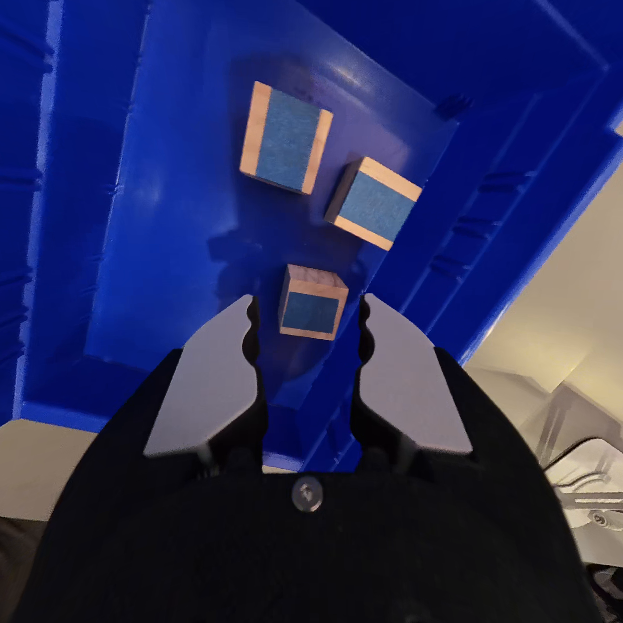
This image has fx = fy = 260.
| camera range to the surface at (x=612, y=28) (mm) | 90 |
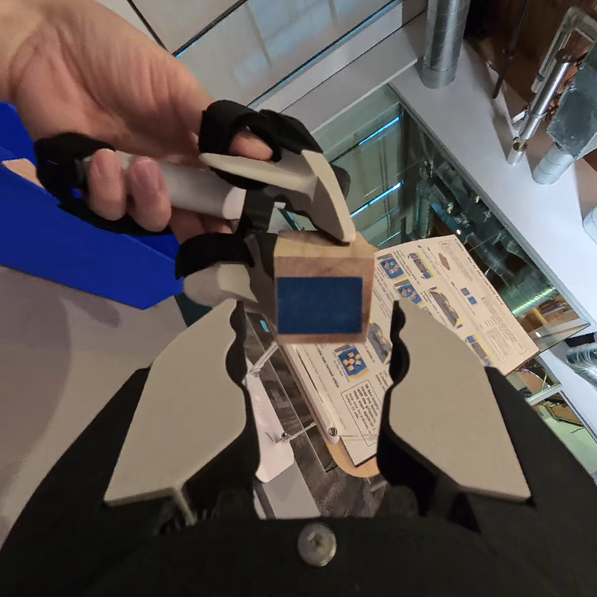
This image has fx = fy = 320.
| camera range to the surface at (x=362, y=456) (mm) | 430 |
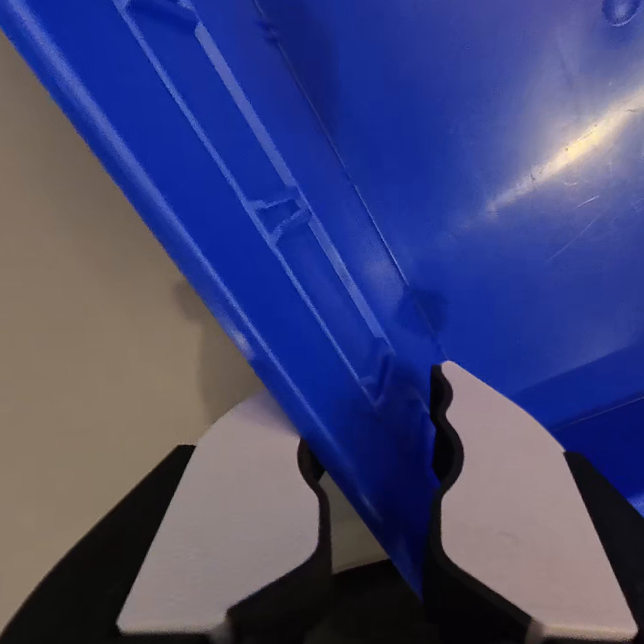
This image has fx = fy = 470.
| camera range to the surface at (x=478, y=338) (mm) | 177 |
